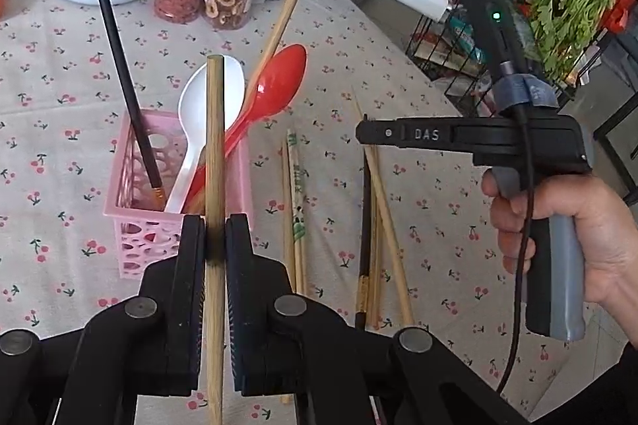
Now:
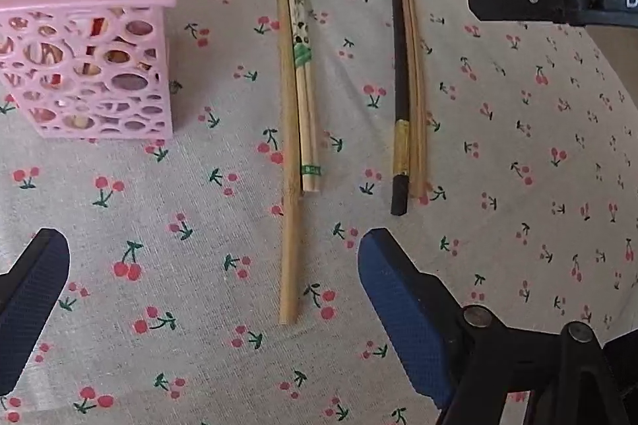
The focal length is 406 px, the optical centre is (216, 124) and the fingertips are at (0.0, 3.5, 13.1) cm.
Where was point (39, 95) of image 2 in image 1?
[137, 256]
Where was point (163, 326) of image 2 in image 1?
[207, 405]
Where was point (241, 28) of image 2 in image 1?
[257, 209]
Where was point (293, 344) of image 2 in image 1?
[291, 416]
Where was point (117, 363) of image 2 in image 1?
out of view
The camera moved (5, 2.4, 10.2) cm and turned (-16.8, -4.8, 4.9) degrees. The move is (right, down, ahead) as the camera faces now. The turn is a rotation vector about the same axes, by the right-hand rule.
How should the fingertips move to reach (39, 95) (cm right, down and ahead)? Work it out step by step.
Match in image 1: (137, 256)
Lens distortion: small
Corrected for the turn = (137, 256) rotated by (16.8, 4.8, -4.9) degrees = (181, 136)
Parallax in x = 181 - 39 = 142 px
Pixels from centre = 181 - 216 = -35 px
Depth = (focal length * move right - pixels from centre * move ahead) / parallax = (406 * 5 - (-35) * 10.2) / 142 = (2030 - (-357)) / 142 = 2387 / 142 = 16.8 cm
Right of the camera ~ -7.8 cm
Down from the camera ~ -1.3 cm
From the fingertips = (right, down, depth) - fingertips = (-7.8, -1.3, 16.8) - (0.0, 3.5, 13.1) = (-7.8, -4.8, 3.7) cm
Would the fingertips close on that exact spot? no
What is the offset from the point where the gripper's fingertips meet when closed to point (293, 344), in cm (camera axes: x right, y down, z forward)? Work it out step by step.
Match in image 1: (291, 416)
Lens distortion: too large to triangulate
Depth by eye ~ 15.8 cm
Right of the camera ~ 3.4 cm
Down from the camera ~ 9.8 cm
From the fingertips = (right, down, depth) - fingertips = (3.4, 9.8, 15.8) - (0.0, 3.5, 13.1) = (3.4, 6.3, 2.7) cm
Would the fingertips close on that exact spot? no
